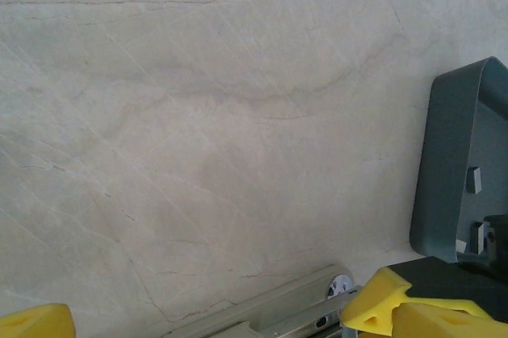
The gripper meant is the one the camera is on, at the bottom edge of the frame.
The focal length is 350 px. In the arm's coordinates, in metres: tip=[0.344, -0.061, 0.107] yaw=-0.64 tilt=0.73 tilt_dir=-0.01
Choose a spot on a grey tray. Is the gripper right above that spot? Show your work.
Grey tray: at (448, 147)
Where the gripper would land: (123, 258)
Gap right in the picture ≈ 0.269 m
Gap up in the picture ≈ 0.061 m
Picture right, in the arm's axes = (cos(yaw), sin(yaw)) = (cos(-0.64), sin(-0.64)) = (0.802, -0.597)
Picture up, in the arm's axes = (-sin(yaw), cos(yaw)) = (0.597, 0.802)
Move = gap right · picture right + gap up · picture up = 0.269 · (0.802, -0.597) + 0.061 · (0.597, 0.802) = (0.252, -0.112) m
Target = tip + move = (0.344, -0.061) + (0.252, -0.112) = (0.596, -0.173) m
Distance to move = √(0.252² + (-0.112)²) = 0.276 m
Lined up (within 0.02 m)? 0.276 ≥ 0.02, so no
